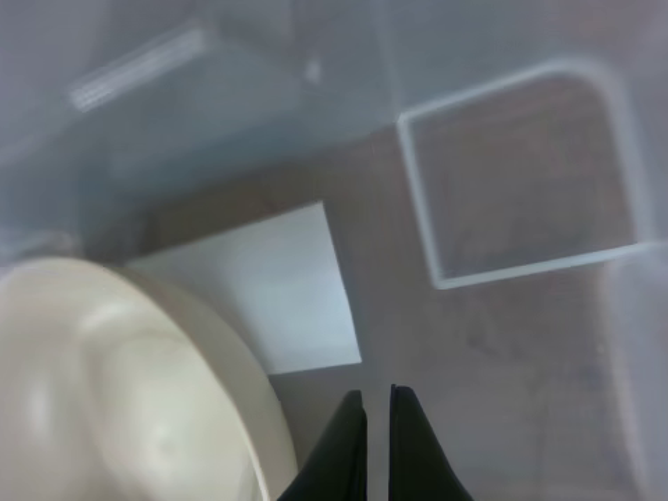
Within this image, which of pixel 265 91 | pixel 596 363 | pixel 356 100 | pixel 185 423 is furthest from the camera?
pixel 185 423

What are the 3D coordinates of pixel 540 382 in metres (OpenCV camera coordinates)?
(0.080, 0.051, 0.168)

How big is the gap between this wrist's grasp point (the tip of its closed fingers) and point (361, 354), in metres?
0.106

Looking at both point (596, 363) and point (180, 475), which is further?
point (180, 475)

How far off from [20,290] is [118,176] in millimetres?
75

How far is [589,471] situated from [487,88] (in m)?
0.150

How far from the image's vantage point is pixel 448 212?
17.7 centimetres

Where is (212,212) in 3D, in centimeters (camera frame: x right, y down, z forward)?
(-6.0, -1.9, 23.0)

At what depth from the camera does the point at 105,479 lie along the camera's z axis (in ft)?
0.879

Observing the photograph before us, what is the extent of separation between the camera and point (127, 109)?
0.252 metres

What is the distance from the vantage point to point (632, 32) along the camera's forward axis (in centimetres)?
14.7

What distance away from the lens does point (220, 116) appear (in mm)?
225

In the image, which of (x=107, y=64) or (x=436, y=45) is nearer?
(x=436, y=45)

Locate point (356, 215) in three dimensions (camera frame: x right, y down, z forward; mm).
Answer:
(10, -15, 195)

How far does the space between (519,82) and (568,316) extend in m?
0.089

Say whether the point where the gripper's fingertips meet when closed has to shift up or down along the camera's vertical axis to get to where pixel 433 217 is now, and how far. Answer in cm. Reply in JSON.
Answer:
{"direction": "up", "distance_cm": 4.8}

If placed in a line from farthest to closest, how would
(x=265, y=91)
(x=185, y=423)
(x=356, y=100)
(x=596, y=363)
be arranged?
(x=185, y=423)
(x=265, y=91)
(x=356, y=100)
(x=596, y=363)

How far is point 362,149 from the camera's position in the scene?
0.192 m

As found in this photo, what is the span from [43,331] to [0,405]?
2.10 inches

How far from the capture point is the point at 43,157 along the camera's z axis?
287 mm

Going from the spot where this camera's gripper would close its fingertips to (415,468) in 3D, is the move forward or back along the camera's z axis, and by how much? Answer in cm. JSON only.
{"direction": "back", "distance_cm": 3.1}

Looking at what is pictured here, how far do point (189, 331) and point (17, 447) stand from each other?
0.546 feet

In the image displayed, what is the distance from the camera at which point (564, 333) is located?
16.3cm

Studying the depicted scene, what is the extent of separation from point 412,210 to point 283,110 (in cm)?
7.8

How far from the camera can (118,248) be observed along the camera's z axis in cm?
26.2

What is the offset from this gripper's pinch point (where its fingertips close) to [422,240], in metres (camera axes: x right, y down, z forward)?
(0.030, -0.039, 0.088)

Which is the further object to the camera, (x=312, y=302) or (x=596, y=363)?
(x=312, y=302)
